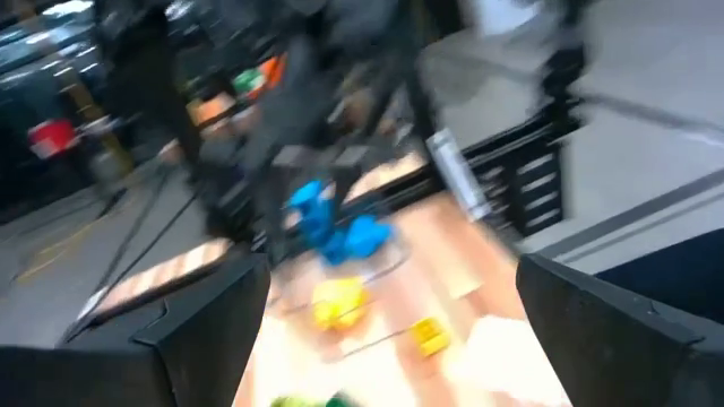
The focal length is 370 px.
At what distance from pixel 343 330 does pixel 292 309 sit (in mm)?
107

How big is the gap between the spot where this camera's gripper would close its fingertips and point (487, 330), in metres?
0.320

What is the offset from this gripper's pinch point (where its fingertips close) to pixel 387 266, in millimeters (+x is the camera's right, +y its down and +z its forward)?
(24, 69, 435)

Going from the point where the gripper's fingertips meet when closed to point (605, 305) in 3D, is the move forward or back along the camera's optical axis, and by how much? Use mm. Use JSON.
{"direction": "back", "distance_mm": 37}

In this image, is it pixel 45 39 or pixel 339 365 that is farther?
pixel 45 39

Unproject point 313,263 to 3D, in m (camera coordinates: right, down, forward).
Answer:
(-0.084, 0.096, 0.615)

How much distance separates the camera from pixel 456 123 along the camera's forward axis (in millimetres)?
2866

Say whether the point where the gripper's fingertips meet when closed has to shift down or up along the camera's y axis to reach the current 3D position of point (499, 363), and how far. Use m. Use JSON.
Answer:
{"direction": "down", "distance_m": 0.133}

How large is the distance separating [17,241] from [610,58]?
6255mm

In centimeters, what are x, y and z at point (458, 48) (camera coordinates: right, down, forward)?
(117.8, -198.4, 455.0)

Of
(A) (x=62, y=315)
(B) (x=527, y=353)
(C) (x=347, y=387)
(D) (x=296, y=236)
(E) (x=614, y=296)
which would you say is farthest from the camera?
(A) (x=62, y=315)

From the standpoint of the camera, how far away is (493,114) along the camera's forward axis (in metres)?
2.769

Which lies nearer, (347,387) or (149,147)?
(347,387)

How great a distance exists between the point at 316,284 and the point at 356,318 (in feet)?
0.397

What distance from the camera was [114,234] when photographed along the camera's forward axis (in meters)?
3.534

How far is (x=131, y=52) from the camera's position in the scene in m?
0.428

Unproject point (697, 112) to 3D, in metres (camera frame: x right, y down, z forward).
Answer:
(1.780, -0.505, 1.936)

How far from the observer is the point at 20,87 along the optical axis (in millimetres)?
3892

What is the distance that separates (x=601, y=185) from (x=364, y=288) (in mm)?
1717

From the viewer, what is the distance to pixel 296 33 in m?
0.318

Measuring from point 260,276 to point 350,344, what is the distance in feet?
1.270

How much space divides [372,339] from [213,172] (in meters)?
0.336

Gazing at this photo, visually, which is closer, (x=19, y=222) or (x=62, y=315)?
(x=62, y=315)

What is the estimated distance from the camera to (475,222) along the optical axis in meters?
0.558

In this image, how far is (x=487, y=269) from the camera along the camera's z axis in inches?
18.72

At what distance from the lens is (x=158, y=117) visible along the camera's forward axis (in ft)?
1.575

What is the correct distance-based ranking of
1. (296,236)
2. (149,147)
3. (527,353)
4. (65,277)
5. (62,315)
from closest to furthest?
(527,353) < (296,236) < (62,315) < (65,277) < (149,147)
